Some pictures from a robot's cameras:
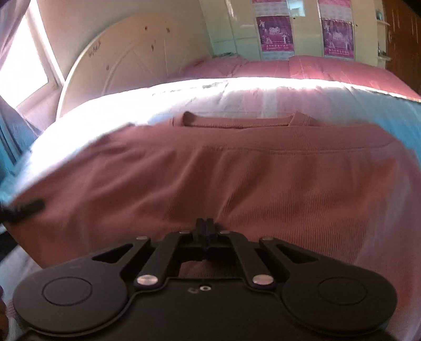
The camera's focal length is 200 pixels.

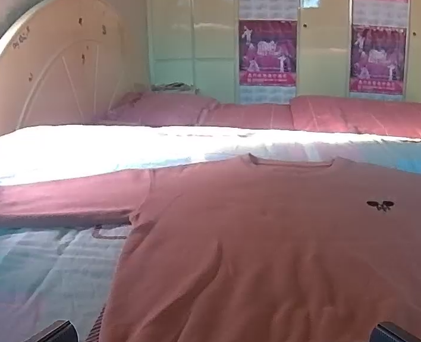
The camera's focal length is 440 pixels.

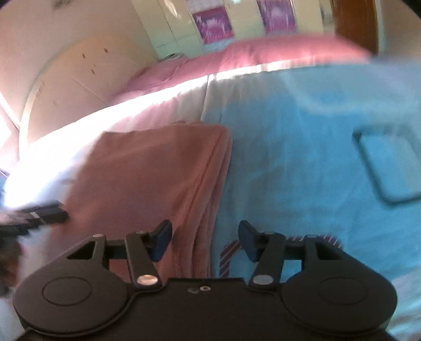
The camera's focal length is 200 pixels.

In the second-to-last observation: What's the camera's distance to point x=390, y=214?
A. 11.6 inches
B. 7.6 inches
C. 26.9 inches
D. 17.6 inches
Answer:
C
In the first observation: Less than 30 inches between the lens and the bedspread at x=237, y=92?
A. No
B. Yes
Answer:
B
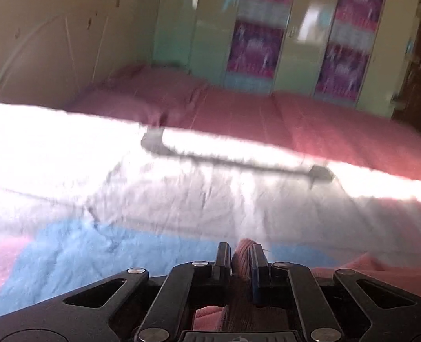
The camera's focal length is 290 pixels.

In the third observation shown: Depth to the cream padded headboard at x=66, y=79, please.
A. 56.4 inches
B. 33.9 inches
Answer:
B
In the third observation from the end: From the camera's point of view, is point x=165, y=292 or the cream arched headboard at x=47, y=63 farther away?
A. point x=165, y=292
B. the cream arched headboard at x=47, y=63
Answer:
B
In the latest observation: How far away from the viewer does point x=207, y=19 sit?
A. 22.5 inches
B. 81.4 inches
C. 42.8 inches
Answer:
B
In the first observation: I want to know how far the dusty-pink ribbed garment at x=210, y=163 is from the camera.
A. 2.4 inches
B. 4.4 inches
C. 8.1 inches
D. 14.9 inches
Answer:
C
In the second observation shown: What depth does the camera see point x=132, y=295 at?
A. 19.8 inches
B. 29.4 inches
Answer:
A
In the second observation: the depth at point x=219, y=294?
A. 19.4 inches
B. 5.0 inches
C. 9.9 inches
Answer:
A
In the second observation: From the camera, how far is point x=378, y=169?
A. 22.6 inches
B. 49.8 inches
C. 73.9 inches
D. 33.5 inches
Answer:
D
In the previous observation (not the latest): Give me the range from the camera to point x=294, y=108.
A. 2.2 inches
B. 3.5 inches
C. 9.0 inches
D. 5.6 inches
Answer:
C
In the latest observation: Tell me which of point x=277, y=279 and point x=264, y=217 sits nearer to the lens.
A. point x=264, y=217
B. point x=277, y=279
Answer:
B
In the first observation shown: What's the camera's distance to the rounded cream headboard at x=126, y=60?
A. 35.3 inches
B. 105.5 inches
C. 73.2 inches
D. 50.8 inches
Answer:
A
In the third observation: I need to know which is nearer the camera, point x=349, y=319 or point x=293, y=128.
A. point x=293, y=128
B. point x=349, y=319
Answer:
B
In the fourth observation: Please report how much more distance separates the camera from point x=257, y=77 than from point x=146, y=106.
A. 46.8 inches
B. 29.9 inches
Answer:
A
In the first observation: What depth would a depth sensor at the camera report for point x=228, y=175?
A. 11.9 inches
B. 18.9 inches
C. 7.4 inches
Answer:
C
